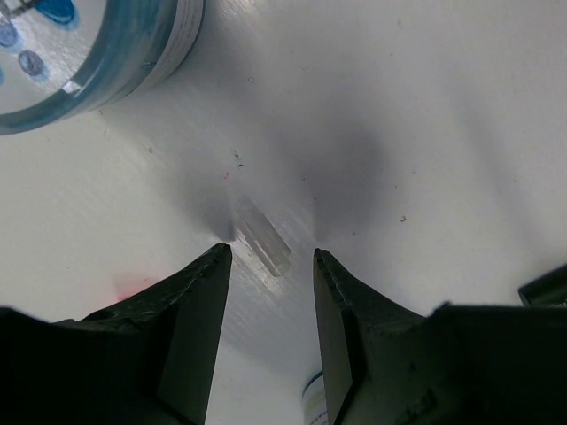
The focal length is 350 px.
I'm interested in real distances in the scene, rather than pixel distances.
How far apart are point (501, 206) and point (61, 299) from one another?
21.2 centimetres

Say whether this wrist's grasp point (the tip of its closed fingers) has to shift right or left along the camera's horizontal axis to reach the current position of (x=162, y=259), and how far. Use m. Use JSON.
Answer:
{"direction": "left", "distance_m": 0.050}

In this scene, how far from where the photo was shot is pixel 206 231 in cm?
15.5

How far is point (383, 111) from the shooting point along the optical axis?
0.134 meters

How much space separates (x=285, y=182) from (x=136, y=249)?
0.244ft

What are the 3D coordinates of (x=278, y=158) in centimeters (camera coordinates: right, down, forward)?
(-0.2, -2.3, 14.0)

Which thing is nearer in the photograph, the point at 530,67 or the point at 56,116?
the point at 56,116

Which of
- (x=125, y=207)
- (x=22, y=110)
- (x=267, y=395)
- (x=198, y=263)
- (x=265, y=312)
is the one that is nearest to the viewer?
(x=22, y=110)

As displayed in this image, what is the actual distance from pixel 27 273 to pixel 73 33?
145 mm

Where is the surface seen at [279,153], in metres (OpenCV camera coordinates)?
(-0.002, -0.025, 0.140)

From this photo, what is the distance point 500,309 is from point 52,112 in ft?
0.256

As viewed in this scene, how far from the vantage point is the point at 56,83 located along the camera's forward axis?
61mm

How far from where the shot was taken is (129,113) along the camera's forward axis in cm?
13.0

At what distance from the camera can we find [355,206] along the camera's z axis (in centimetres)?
15.2

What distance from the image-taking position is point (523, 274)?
0.565 ft

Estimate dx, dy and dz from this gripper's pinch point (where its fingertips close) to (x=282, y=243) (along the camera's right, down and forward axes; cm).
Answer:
(0.5, -0.4, 0.9)

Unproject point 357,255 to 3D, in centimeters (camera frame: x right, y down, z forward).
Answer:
(3.5, 1.9, 16.3)

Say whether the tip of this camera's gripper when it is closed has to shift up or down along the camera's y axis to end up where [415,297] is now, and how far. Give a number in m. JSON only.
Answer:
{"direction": "down", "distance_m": 0.025}

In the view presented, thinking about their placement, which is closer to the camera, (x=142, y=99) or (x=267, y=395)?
(x=142, y=99)

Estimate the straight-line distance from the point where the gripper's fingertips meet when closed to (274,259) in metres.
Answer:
0.014

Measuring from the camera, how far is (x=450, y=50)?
0.409ft

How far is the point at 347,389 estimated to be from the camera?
0.067m

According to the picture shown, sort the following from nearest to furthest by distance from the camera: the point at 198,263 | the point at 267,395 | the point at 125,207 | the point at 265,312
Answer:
the point at 198,263 < the point at 125,207 < the point at 265,312 < the point at 267,395

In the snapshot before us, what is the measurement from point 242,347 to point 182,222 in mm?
80

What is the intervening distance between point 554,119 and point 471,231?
0.055 meters

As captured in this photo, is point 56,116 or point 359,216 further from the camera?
point 359,216

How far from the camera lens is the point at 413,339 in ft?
0.137
